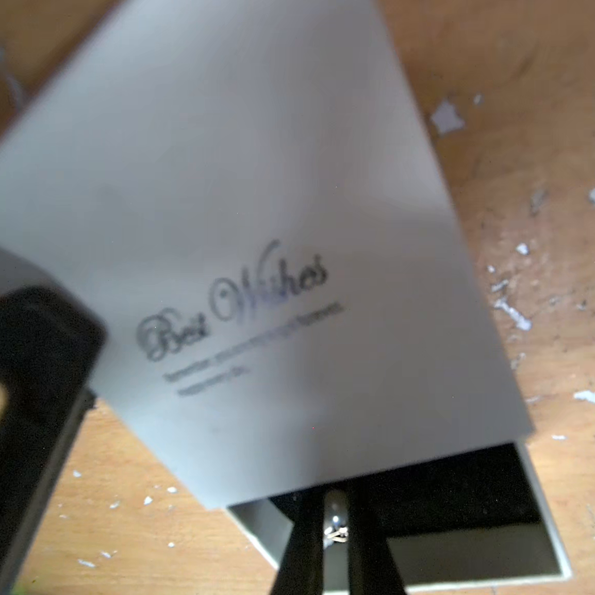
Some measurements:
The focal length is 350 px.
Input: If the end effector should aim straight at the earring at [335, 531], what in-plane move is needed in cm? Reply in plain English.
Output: The move is 0.1 cm left and 1.1 cm down.
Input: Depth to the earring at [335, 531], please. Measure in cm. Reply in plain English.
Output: 9.9 cm.
